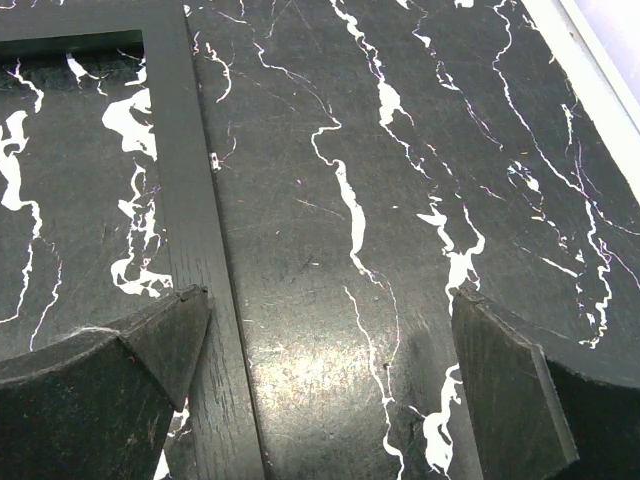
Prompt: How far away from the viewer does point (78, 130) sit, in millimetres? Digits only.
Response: 208

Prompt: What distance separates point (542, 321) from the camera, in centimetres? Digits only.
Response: 18

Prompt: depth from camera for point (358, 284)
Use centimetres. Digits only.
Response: 18

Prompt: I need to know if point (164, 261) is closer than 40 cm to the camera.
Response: Yes

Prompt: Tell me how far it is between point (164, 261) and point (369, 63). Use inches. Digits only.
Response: 6

